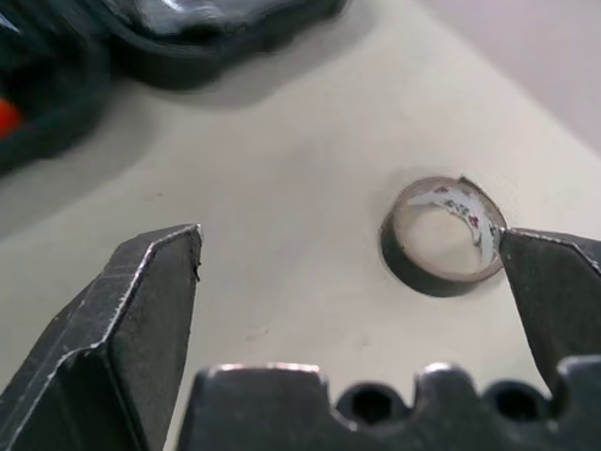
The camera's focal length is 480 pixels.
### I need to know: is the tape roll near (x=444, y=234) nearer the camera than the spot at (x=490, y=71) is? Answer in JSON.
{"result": true}

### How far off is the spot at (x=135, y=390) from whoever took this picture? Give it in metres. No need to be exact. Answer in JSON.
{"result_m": 0.06}

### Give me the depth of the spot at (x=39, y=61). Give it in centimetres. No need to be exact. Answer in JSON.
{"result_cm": 20}

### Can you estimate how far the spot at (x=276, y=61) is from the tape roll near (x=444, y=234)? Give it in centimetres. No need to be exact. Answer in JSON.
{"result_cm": 11}

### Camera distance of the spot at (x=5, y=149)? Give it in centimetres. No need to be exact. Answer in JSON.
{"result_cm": 17}

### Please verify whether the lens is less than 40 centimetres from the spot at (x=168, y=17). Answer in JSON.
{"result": true}

